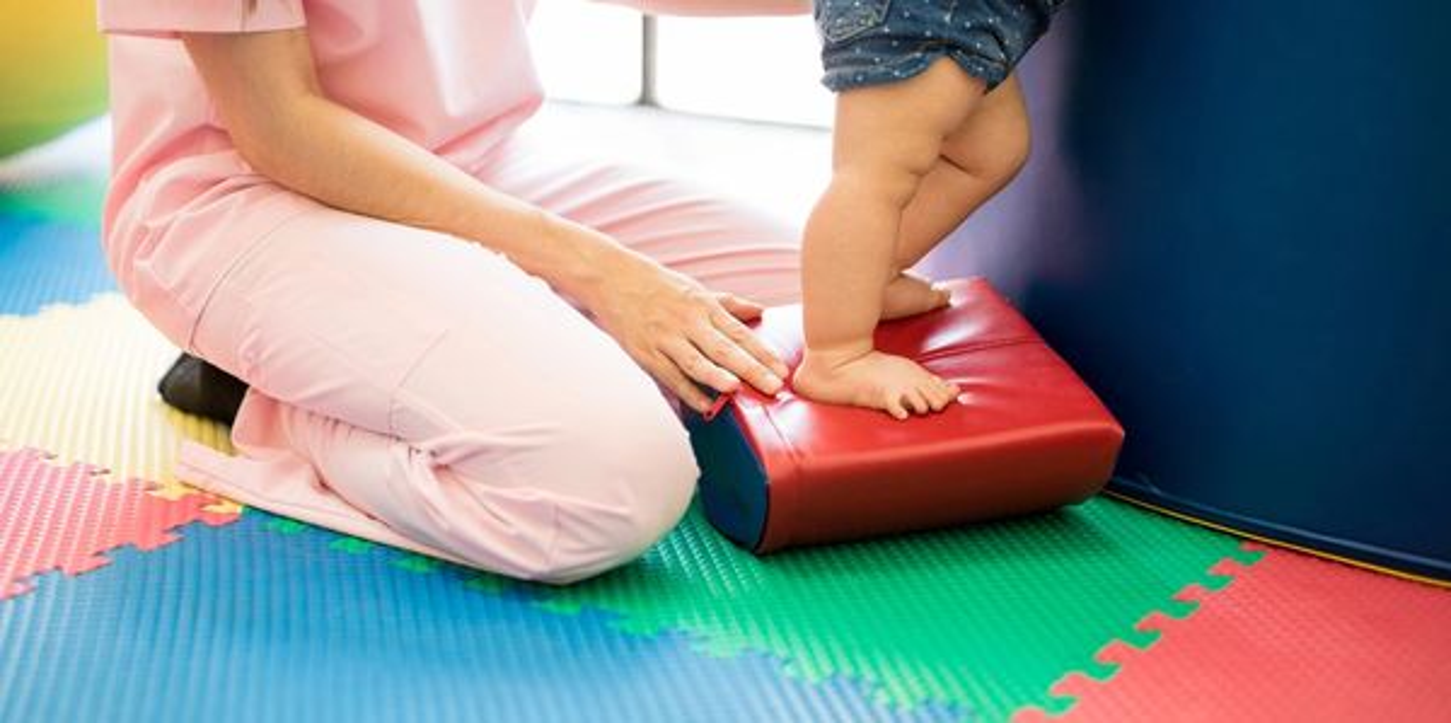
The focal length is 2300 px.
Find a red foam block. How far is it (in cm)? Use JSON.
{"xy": [910, 458], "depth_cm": 157.9}
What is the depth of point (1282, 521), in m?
1.67
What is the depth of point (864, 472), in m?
1.57
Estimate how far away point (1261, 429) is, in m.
1.65
